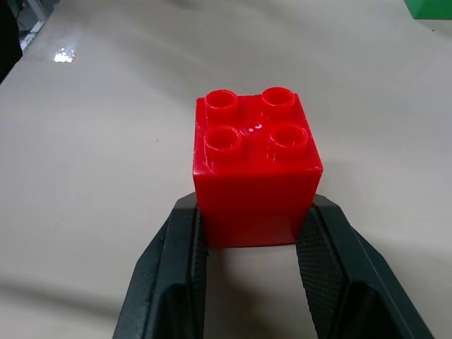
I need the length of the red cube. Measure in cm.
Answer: 4.7 centimetres
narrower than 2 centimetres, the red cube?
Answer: no
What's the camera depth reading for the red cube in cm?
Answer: 6.7 centimetres
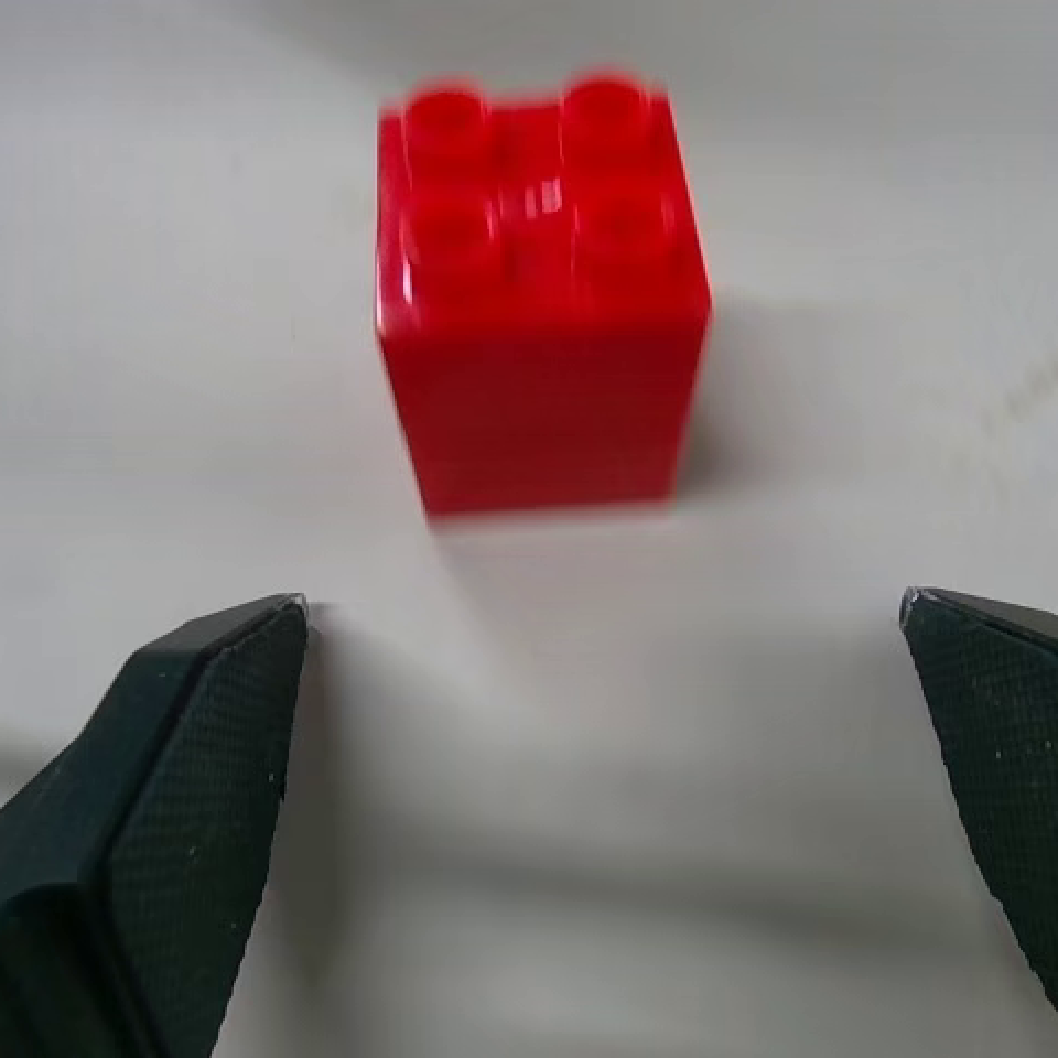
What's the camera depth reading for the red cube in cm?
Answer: 8.1 centimetres
